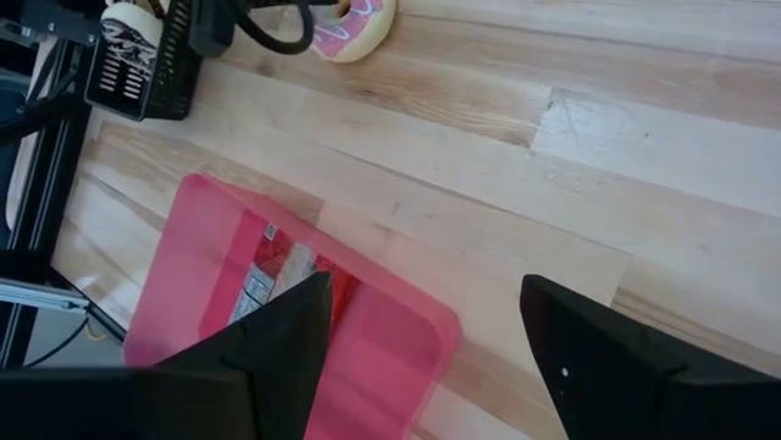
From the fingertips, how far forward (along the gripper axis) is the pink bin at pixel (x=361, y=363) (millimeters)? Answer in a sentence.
Moving straight along its axis, the tool tip reaches the level of the pink bin at pixel (x=361, y=363) after 161 millimeters.
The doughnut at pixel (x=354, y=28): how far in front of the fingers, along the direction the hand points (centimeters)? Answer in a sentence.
The axial distance from the jaws to the doughnut at pixel (x=354, y=28) is 25.0 centimeters.
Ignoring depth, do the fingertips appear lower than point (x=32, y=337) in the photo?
No.
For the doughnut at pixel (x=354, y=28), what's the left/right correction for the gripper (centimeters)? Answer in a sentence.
The sideways correction needed to align the end effector with the doughnut at pixel (x=354, y=28) is 4.0 centimeters left.
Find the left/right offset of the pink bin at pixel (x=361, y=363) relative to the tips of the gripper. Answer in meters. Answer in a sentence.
The lateral move that lines the hand up with the pink bin at pixel (x=361, y=363) is 0.034 meters left.
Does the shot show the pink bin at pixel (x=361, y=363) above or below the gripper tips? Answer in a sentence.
In the shot, the pink bin at pixel (x=361, y=363) is below the gripper tips.
